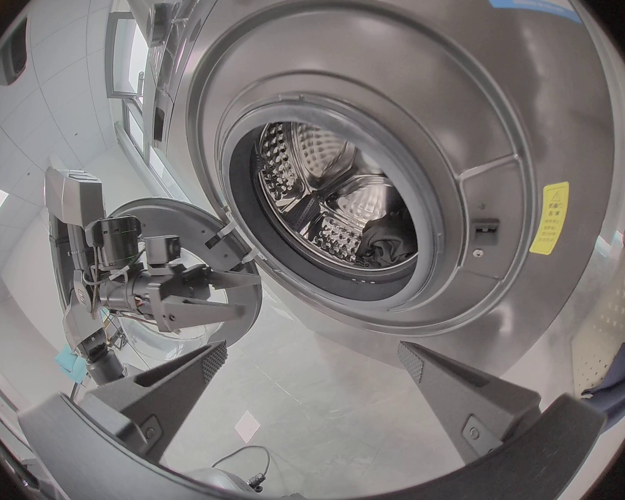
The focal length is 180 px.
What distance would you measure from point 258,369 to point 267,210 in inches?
24.66

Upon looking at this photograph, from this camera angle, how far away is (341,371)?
50.1 centimetres

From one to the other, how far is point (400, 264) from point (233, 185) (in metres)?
0.29

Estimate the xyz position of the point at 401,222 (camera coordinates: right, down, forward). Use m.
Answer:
(0.157, -0.048, 0.307)

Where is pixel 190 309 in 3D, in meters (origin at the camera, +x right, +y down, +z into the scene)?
(-0.105, 0.051, 0.135)

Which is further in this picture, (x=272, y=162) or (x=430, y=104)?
(x=272, y=162)

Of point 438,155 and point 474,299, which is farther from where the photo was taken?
point 474,299

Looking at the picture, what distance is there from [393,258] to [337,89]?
26.6 cm

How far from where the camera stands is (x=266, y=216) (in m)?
0.37

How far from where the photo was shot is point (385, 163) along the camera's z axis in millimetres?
117

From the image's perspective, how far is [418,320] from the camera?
0.23 meters

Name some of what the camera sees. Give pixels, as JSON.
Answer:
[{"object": "blue garment", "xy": [623, 378]}]

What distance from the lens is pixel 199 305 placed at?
13.6cm

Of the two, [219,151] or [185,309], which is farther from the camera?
[219,151]

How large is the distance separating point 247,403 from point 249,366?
6.30 inches

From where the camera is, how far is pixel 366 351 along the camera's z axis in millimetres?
462

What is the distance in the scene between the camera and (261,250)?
370 millimetres

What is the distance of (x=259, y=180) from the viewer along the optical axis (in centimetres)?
32.8
